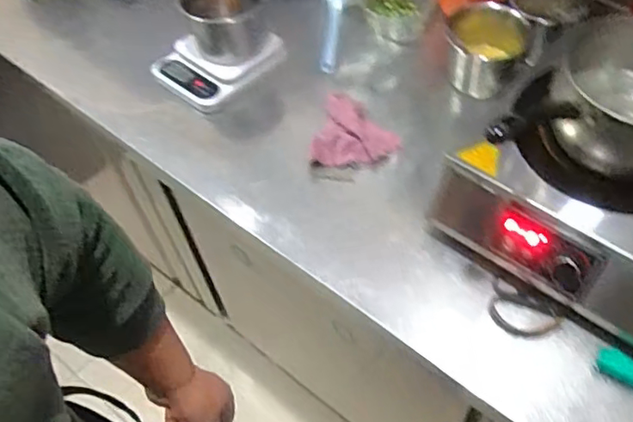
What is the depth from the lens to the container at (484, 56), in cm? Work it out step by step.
Edges: (487, 1), (487, 99)
Real span across the view ≈ 16.1 cm
Span in pixels = 99 - 1 = 98 px
Focal length ≈ 580 px
Distance from the camera = focal length · real span / span in pixels = 580 · 16.1 / 98 = 95.3 cm
